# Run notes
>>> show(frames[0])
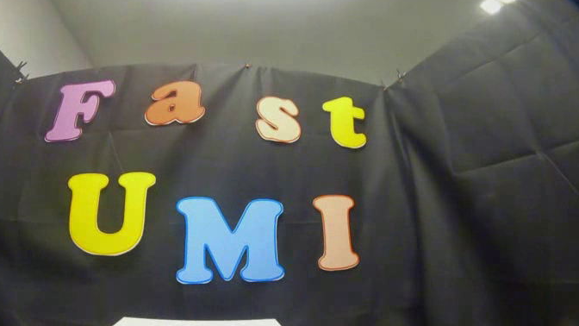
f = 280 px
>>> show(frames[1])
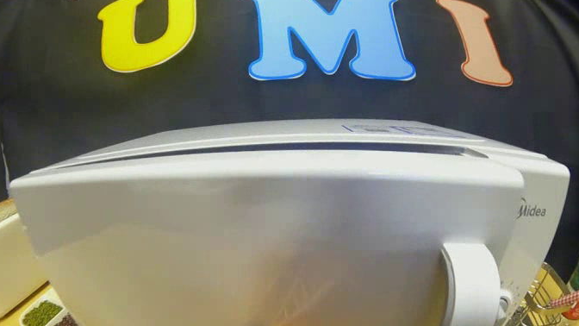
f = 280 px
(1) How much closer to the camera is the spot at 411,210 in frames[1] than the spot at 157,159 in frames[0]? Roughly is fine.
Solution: 778 mm
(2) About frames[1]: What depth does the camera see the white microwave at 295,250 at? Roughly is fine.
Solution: 109 mm
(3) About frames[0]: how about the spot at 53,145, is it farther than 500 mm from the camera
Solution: yes
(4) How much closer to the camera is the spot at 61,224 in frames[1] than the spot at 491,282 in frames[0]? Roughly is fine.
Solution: 446 mm
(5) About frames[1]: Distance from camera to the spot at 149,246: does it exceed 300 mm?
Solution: no
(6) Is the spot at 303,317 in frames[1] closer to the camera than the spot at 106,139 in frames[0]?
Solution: yes
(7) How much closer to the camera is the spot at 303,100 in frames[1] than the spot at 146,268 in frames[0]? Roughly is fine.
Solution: 143 mm
